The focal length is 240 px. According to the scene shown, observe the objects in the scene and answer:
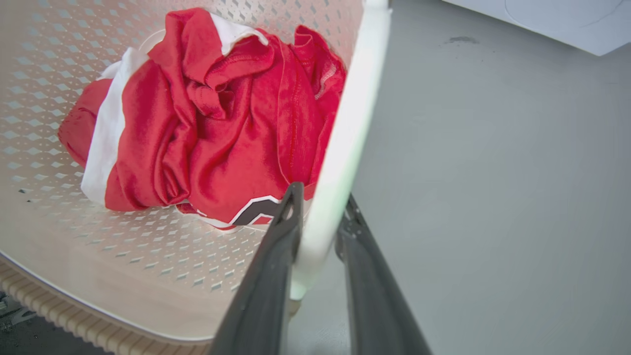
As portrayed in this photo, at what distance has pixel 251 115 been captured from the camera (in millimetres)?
215

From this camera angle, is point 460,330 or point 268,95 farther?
point 460,330

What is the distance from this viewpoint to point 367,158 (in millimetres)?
371

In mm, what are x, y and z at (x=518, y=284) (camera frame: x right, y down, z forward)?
(294, 157, 332)

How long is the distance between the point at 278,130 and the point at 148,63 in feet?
0.423

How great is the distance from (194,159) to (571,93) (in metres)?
0.520

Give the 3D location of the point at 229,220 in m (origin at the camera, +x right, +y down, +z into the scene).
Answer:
(-0.074, 0.040, 0.215)

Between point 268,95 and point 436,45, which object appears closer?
point 268,95

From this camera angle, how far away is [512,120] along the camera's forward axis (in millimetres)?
350

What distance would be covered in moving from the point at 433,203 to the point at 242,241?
0.909ft

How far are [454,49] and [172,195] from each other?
43.1cm

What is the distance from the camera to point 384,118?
372mm

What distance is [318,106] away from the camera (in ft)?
0.741

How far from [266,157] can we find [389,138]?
0.228 metres

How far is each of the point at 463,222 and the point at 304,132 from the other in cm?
28.5

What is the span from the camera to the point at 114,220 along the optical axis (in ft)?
0.697

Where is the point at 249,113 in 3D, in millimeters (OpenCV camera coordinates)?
(-56, -54, 214)

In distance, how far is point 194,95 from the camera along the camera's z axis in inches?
8.34

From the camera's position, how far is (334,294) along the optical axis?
0.354 meters

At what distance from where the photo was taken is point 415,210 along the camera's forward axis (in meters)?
0.357
